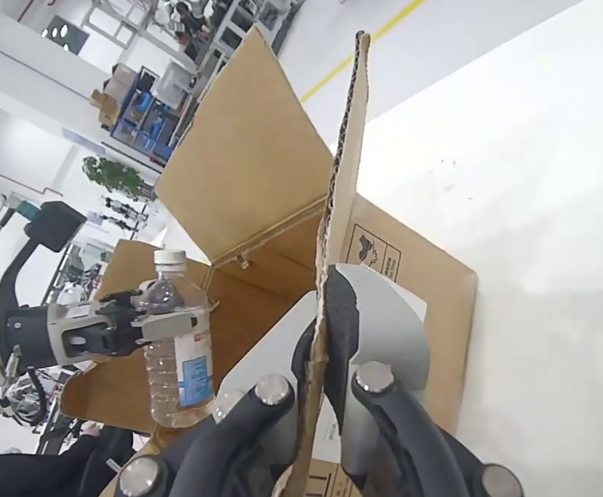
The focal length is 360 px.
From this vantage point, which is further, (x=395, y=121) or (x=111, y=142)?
(x=111, y=142)

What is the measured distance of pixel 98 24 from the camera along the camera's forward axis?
5795 millimetres

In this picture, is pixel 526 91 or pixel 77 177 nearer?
pixel 526 91

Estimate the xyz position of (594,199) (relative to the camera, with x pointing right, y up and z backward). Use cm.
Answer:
(22.3, 4.0, -26.0)

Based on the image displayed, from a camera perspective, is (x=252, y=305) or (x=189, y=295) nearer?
(x=189, y=295)

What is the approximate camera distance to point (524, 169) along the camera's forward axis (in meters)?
0.328

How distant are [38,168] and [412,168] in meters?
7.950

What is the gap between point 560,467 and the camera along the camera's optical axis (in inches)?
7.78

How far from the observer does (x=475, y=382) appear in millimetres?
274

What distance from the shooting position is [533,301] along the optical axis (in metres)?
0.265

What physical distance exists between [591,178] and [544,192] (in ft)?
0.121

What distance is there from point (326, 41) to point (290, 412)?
378.9 cm

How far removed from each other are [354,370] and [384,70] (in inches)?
93.79

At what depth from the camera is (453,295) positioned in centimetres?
28.4

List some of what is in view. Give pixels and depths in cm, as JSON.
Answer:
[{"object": "bottle", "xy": [175, 353], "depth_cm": 35.2}]

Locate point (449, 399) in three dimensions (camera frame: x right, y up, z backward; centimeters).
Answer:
(11.6, -12.0, -26.7)

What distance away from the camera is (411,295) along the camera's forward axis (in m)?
0.251

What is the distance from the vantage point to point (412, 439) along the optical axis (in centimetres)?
6.7
